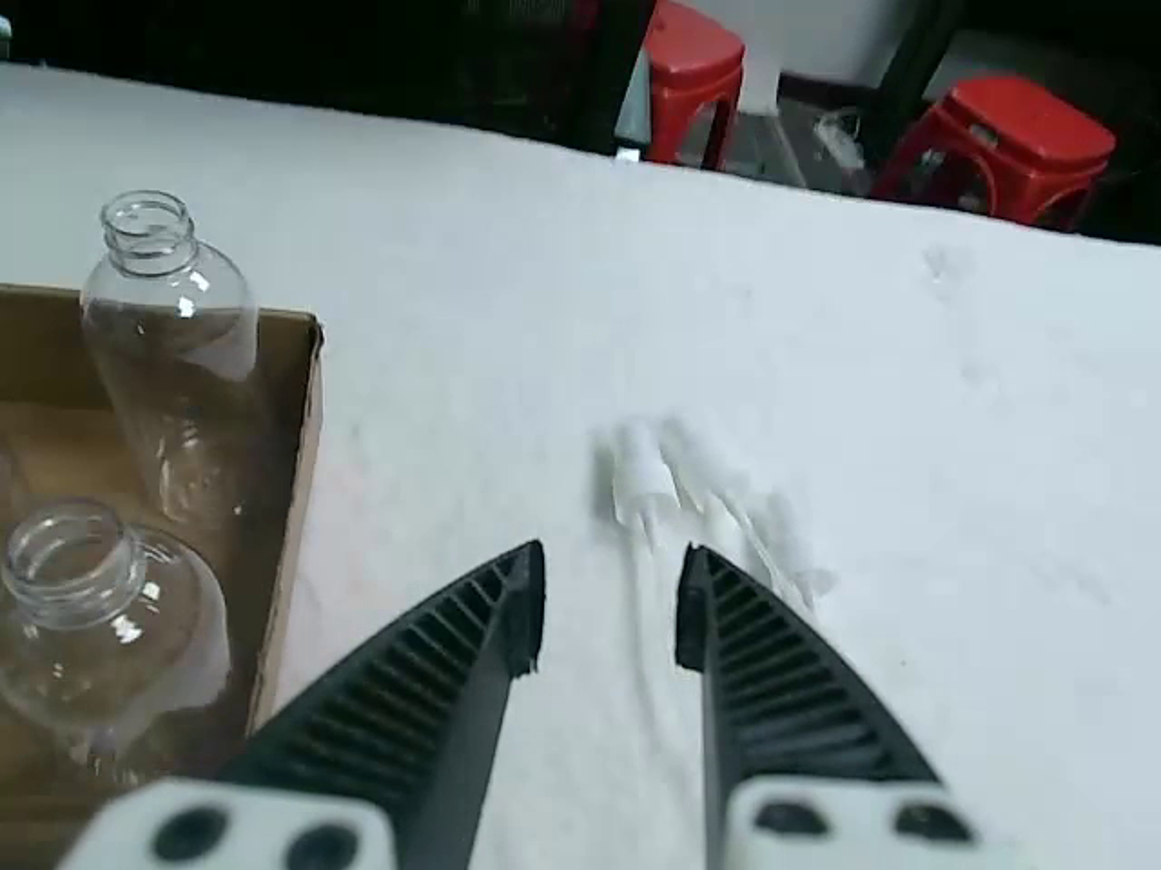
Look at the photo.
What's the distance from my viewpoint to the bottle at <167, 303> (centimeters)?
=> 23.0 cm
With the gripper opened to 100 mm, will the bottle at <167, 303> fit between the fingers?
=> yep
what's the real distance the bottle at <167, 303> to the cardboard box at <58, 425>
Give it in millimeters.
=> 126 mm
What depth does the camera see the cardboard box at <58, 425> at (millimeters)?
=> 317 mm
